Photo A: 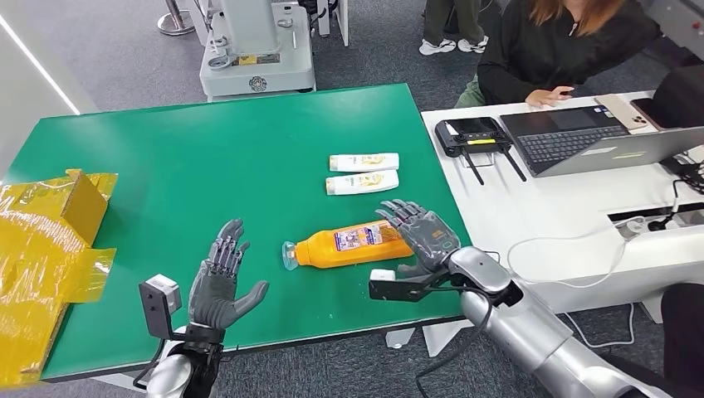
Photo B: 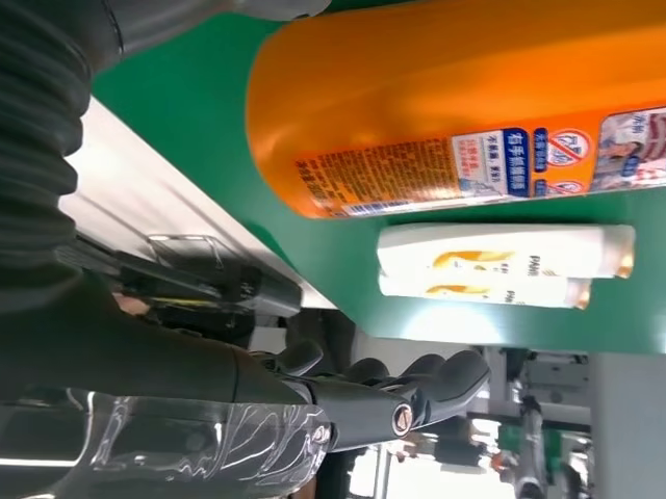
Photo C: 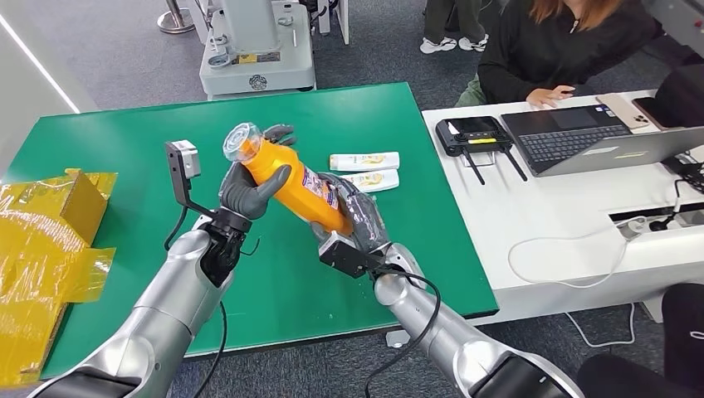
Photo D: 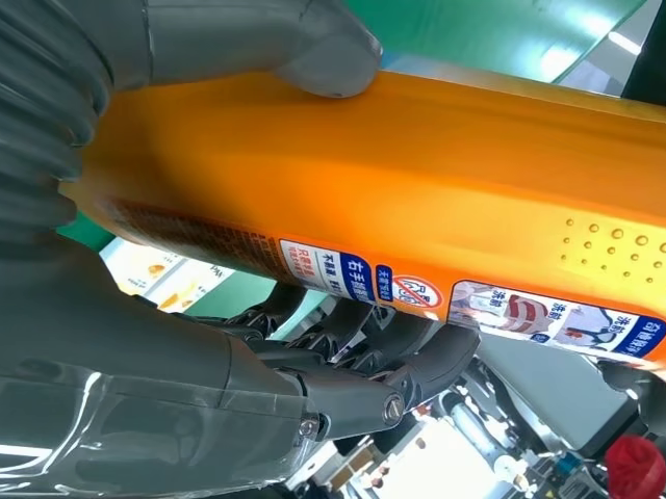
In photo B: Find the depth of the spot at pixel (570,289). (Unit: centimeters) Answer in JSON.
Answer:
{"value_cm": 33.0}
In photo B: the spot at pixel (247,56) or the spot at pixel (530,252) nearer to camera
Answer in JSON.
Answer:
{"value": "spot at pixel (247,56)"}
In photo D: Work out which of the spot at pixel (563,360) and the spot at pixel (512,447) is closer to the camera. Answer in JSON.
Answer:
{"value": "spot at pixel (563,360)"}
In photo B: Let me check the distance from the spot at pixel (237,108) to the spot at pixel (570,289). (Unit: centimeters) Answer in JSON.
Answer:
{"value_cm": 27.1}
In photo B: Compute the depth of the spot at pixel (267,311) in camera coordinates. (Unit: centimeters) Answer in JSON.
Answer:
{"value_cm": 51.9}
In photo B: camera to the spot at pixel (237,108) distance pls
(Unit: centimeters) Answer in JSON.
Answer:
{"value_cm": 25.8}
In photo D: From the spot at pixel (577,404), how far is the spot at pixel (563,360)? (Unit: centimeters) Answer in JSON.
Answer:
{"value_cm": 12.8}
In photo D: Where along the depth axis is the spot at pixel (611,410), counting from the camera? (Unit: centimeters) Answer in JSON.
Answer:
{"value_cm": 117.6}
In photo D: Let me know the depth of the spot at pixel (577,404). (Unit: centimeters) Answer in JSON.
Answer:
{"value_cm": 120.8}
